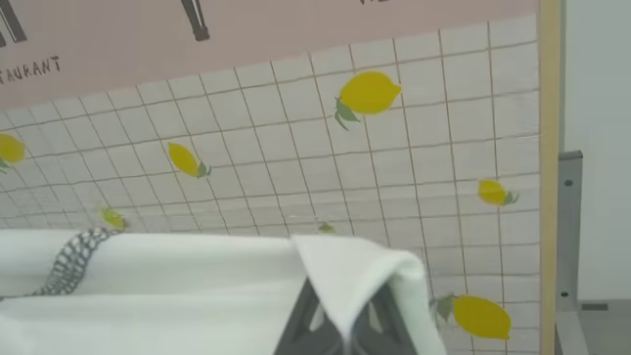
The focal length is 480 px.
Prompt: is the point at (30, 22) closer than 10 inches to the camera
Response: No

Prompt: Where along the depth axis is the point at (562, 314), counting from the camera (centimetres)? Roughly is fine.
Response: 79 centimetres from the camera.

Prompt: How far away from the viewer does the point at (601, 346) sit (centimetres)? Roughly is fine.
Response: 78 centimetres from the camera.

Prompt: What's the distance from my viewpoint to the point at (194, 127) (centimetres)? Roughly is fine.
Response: Close to 64 centimetres.

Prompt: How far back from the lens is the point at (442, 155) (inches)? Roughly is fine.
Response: It's 22 inches away.

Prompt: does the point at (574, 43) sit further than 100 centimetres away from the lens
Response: No

